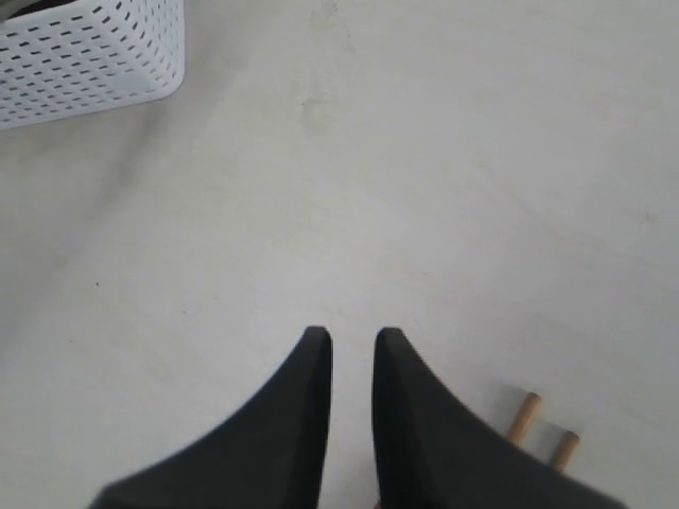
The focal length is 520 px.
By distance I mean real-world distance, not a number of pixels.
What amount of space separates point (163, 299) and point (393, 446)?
21.1 cm

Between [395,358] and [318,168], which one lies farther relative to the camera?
[318,168]

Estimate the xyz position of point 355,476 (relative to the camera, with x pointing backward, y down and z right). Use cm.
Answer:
(-23.9, 11.1, 0.8)

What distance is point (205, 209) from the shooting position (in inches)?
11.01

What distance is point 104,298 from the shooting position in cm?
27.7

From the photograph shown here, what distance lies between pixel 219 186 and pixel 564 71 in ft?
0.616

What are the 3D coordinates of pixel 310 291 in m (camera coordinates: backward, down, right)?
(-0.261, 0.029, -0.014)

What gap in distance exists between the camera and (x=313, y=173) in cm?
27.5

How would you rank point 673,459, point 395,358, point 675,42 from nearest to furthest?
point 395,358 < point 673,459 < point 675,42

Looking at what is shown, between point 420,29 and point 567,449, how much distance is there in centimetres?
21.8

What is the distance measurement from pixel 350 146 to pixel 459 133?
5.6cm

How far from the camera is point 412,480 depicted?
0.216ft

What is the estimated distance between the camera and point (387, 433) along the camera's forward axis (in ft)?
0.306

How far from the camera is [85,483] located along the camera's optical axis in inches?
10.10

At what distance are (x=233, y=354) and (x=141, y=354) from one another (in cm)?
4.8

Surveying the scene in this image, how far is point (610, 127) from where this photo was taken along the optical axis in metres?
0.257

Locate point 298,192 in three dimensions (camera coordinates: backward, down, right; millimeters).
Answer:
(-274, -21, -21)

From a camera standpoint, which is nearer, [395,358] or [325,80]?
[395,358]

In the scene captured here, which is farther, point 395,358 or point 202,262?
point 202,262

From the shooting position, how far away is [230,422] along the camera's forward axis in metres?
0.076

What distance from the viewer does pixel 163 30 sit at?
10.00 inches

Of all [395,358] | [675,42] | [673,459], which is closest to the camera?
[395,358]

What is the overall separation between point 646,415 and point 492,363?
0.066 meters
